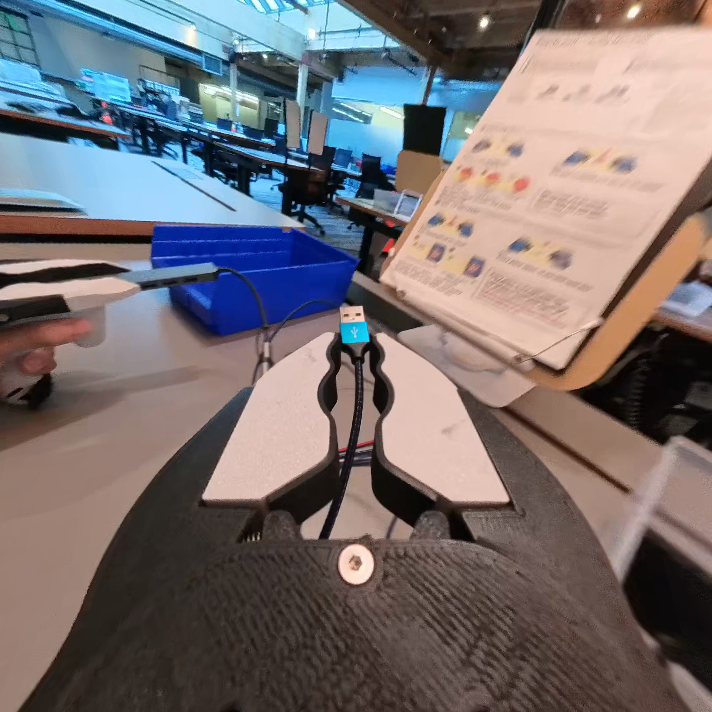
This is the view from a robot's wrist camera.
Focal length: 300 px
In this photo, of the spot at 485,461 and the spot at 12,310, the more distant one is the spot at 12,310.
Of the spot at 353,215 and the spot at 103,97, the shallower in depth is the spot at 353,215.
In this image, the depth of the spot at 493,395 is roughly 47.2 centimeters.
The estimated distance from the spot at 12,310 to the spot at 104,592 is 27.5 centimeters.
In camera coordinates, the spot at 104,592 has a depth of 5.0 centimeters.
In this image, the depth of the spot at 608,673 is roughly 4.0 centimeters.
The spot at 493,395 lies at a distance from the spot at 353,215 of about 220.5 centimeters.
